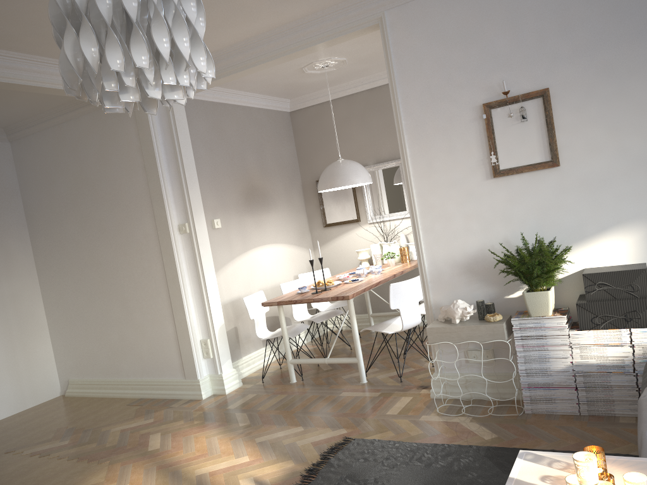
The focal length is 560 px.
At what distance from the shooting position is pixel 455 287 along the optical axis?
12.4ft

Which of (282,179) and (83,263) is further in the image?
(282,179)

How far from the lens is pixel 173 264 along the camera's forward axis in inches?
190

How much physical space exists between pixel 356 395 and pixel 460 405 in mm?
897

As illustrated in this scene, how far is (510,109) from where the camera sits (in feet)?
11.3

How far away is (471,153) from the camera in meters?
3.60

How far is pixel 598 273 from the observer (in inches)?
124

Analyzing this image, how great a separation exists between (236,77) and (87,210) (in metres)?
1.99

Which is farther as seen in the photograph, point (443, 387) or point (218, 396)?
point (218, 396)

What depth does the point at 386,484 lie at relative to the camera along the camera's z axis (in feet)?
9.30

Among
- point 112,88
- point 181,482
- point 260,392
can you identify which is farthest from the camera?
point 260,392

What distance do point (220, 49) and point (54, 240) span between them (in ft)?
8.86

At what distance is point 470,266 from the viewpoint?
3707mm

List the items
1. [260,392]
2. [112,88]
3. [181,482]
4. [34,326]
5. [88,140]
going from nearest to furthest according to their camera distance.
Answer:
[112,88] < [181,482] < [260,392] < [88,140] < [34,326]

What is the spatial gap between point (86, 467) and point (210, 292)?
169 centimetres

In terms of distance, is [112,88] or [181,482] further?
[181,482]

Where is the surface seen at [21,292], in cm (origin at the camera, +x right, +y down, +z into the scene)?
(-305, 42, 564)

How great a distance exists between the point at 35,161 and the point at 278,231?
8.30ft

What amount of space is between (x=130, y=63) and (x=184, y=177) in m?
3.68

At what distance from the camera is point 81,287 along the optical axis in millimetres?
5494

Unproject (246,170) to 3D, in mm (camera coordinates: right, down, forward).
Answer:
(-798, -837, 5820)

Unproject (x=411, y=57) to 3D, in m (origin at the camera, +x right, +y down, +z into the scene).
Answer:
(0.58, -1.28, 3.70)

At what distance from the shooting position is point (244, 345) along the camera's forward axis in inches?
215
